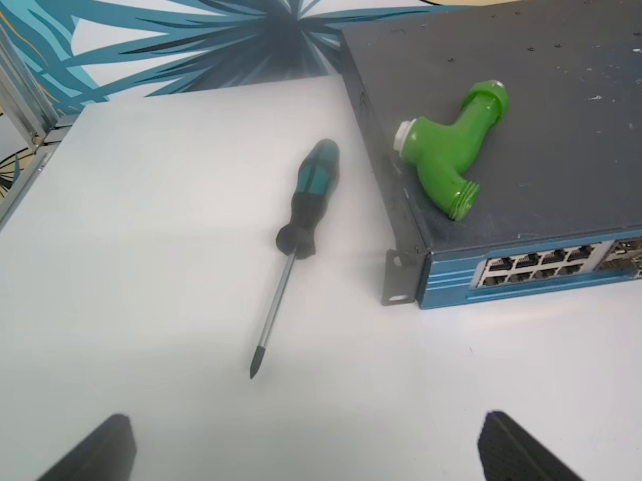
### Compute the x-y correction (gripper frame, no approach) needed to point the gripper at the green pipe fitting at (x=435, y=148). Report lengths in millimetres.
71 right, then 34 up

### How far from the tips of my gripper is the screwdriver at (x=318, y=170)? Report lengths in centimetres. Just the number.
17.7

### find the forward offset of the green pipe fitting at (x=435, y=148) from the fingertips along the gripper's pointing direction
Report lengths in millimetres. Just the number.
129

